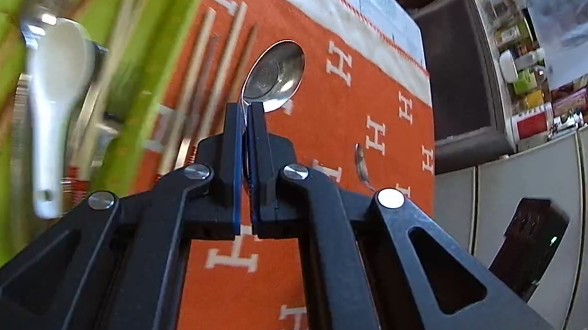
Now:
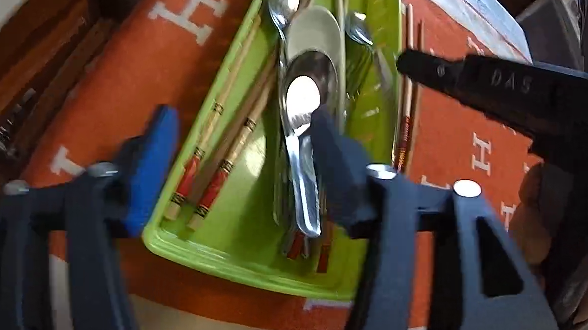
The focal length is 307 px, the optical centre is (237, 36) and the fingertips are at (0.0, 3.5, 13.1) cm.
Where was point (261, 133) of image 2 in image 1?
[5, 160]
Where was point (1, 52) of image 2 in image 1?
out of view
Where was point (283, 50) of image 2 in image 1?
[25, 70]
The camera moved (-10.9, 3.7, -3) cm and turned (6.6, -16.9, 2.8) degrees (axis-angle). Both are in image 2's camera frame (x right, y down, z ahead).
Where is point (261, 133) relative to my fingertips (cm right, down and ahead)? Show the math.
Match in image 1: (5, 160)
Lens distortion: too large to triangulate
Estimated depth ≈ 19.0 cm
Right of the camera ≈ 1.6 cm
Down from the camera ≈ 6.2 cm
From the fingertips = (right, down, depth) − fingertips = (1.6, 6.2, 19.0) − (0.0, 3.5, 13.1) = (1.6, 2.7, 5.9) cm
If I closed now, would that point be between the fingertips? no
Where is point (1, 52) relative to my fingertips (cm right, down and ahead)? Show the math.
Match in image 1: out of view, so can't triangulate
Estimated depth ≈ 15.1 cm
Right of the camera ≈ -14.9 cm
Down from the camera ≈ 1.0 cm
From the fingertips = (right, down, depth) − fingertips = (-14.9, 1.0, 15.1) − (0.0, 3.5, 13.1) = (-14.9, -2.5, 2.0) cm
If I closed now, would that point be between the fingertips? no
